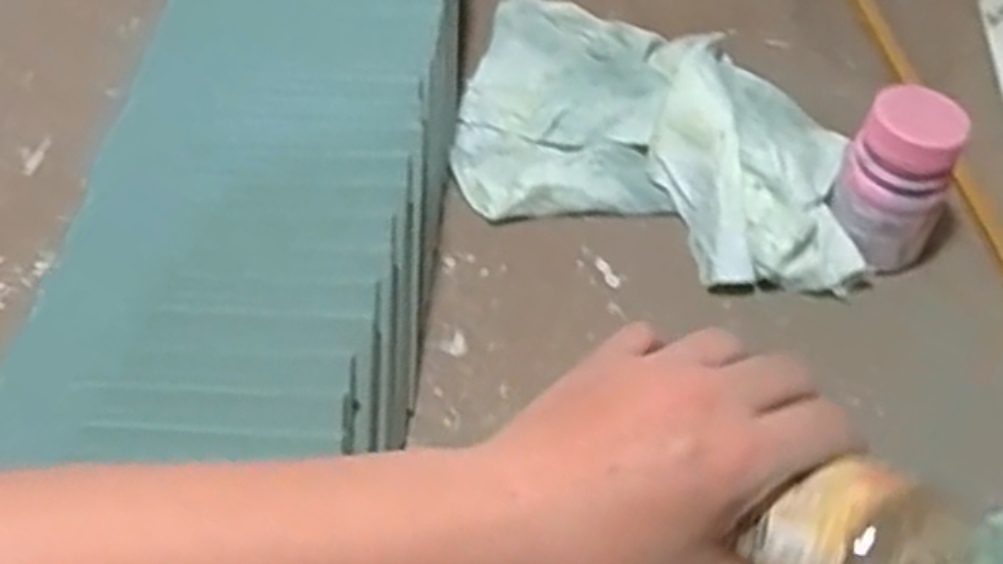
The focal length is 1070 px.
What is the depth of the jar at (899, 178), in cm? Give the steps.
Endpoints: (937, 91), (874, 271)
True span ≈ 10.4 cm
Span in pixels = sqrt((937 - 874)^2 + (271 - 91)^2) = 191 px
Depth = focal length * true span / span in pixels = 1070 * 10.4 / 191 = 58.3 cm
